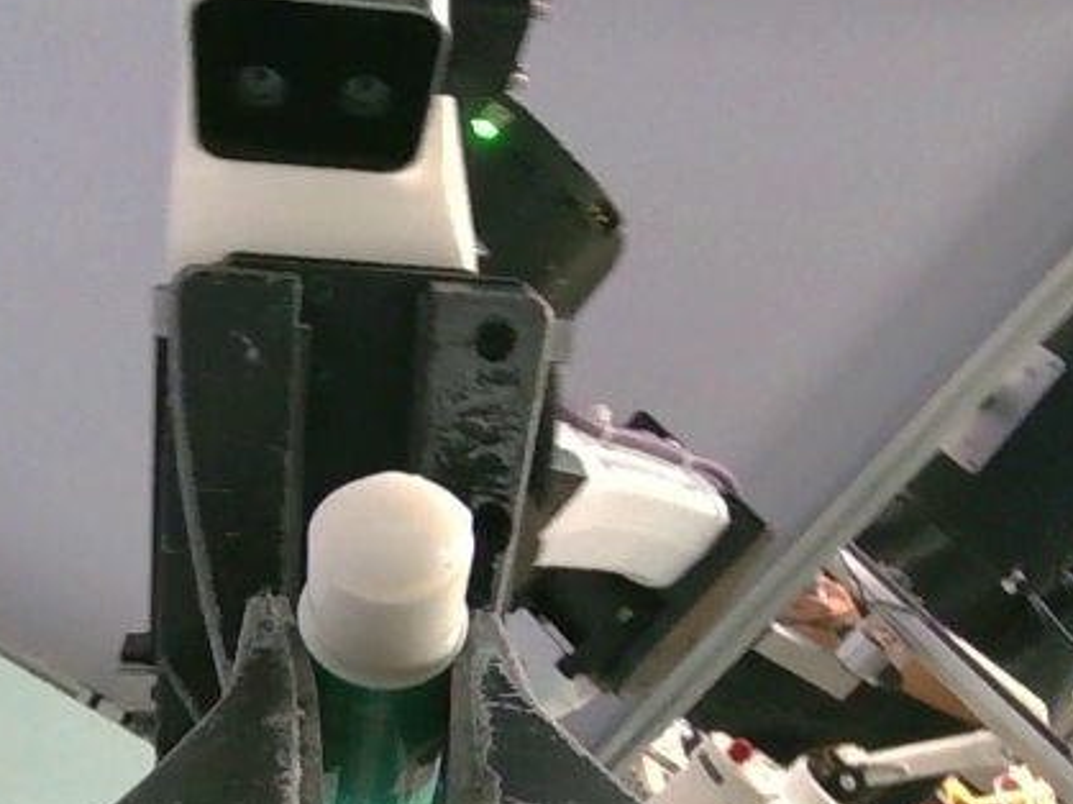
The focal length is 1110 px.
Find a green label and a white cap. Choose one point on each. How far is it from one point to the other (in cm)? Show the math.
Green label: at (380, 723), depth ≈ 10.2 cm
White cap: at (387, 523), depth ≈ 11.5 cm
Difference across the image ≈ 1.8 cm
Depth difference = 11.5 − 10.2 = 1.3 cm
Straight-line distance = √(difference across the image² + depth difference²) = √(1.8² + 1.3²) = 2.2 cm
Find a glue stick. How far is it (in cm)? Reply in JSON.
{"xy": [380, 613], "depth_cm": 11.4}
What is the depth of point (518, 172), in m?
0.267
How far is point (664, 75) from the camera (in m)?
0.741
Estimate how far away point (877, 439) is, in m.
0.838
